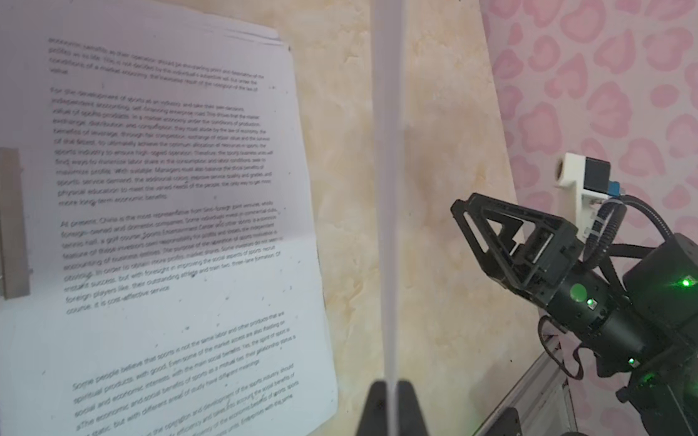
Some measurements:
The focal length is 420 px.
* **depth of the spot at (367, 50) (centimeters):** 47
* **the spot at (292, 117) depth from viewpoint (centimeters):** 37
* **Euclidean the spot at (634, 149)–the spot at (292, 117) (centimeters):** 58
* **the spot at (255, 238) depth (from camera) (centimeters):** 34
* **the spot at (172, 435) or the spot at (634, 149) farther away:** spot at (634, 149)
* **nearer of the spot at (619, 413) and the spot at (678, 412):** spot at (678, 412)
